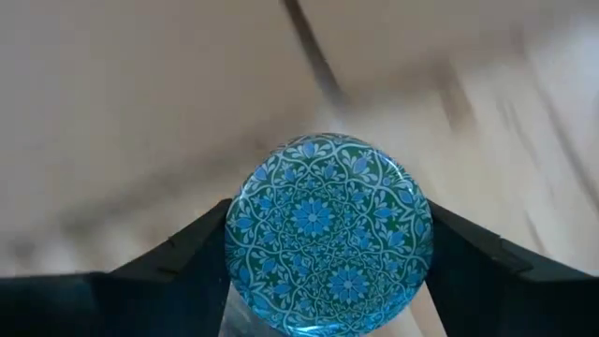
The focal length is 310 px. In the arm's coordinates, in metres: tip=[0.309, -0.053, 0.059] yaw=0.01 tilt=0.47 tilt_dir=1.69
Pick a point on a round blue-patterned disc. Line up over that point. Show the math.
Round blue-patterned disc: pixel (327, 233)
Where the gripper would land: (326, 221)
Gap right in the picture ≈ -0.001 m
Gap up in the picture ≈ -0.002 m
Picture right, in the arm's axes = (cos(yaw), sin(yaw)) = (cos(0.01), sin(0.01)) = (1.000, 0.010)
Picture up, in the arm's axes = (-sin(yaw), cos(yaw)) = (-0.010, 1.000)
Move = gap right × picture right + gap up × picture up = -0.001 × (1.000, 0.010) + (-0.002) × (-0.010, 1.000) = (-0.001, -0.002) m
Goal = tip + move = (0.309, -0.053) + (-0.001, -0.002) = (0.308, -0.055) m
Distance to move = √((-0.001)² + (-0.002)²) = 0.002 m
Already lined up (within 0.02 m)? 0.002 < 0.02, so yes
